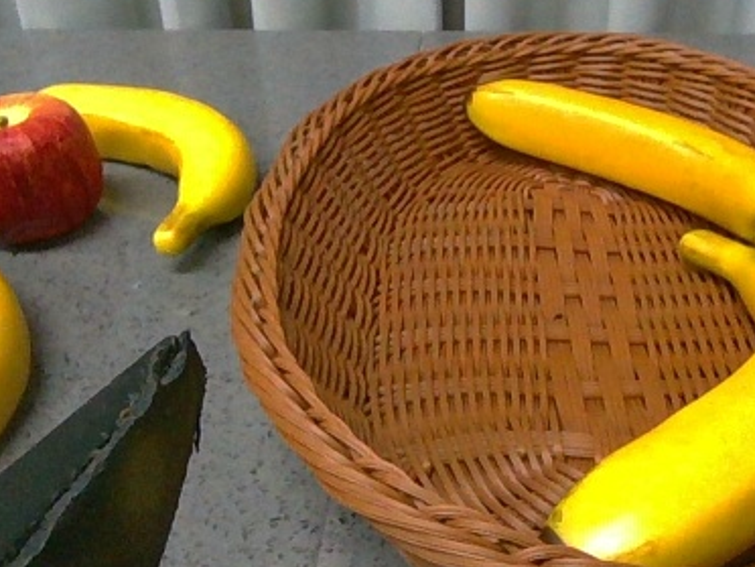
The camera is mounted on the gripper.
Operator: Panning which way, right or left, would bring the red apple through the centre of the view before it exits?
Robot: left
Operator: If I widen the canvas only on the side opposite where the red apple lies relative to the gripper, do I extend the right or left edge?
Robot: right
